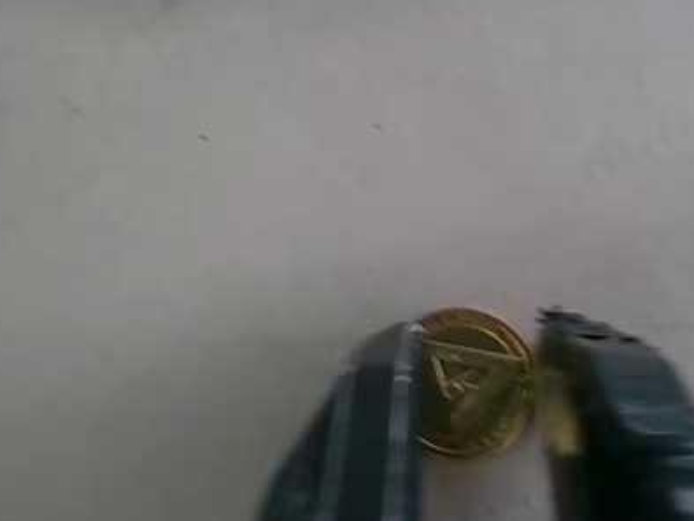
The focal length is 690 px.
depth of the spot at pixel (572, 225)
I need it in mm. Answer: Roughly 117 millimeters from the viewpoint.
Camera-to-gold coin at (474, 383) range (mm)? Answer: Its depth is about 102 millimeters.
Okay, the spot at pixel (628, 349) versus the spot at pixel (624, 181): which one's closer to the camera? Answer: Going with the spot at pixel (628, 349).
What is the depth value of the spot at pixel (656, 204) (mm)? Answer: The spot at pixel (656, 204) sits about 118 millimeters away.
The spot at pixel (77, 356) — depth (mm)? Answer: Roughly 108 millimeters.
